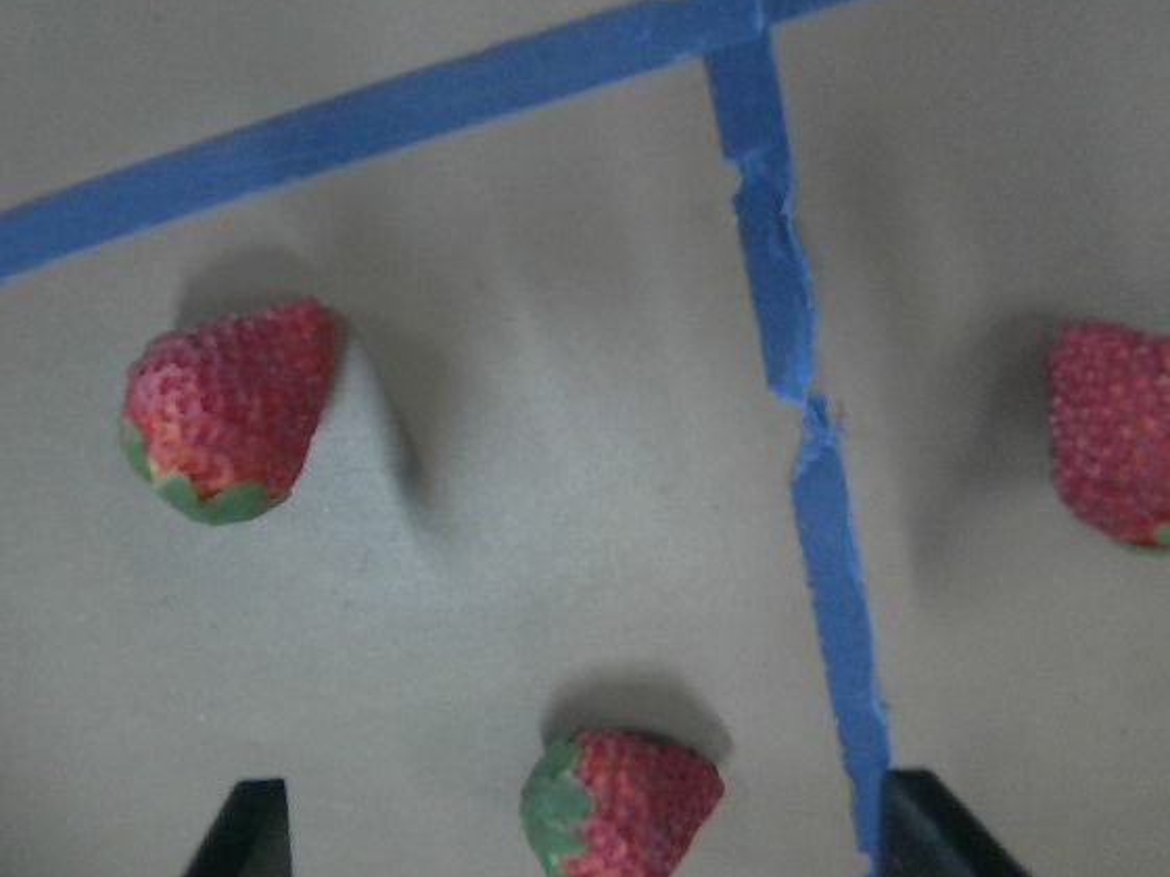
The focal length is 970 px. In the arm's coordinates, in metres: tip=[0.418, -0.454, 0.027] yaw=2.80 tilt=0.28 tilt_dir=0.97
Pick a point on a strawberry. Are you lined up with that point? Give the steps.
Strawberry: at (224, 397)
Spot straight below the gripper: (579, 677)
Offset right in the picture ~ -0.053 m
Offset up in the picture ~ 0.068 m
Picture right, in the arm's axes = (cos(yaw), sin(yaw)) = (cos(2.80), sin(2.80)) = (-0.942, 0.335)
Picture up, in the arm's axes = (-sin(yaw), cos(yaw)) = (-0.335, -0.942)
Move = offset right * picture right + offset up * picture up = -0.053 * (-0.942, 0.335) + 0.068 * (-0.335, -0.942) = (0.027, -0.082) m
Goal = tip + move = (0.418, -0.454) + (0.027, -0.082) = (0.445, -0.536) m
Length of the move = sqrt(0.027**2 + (-0.082)**2) = 0.086 m
Lined up (within 0.02 m)? 0.086 >= 0.02, so no
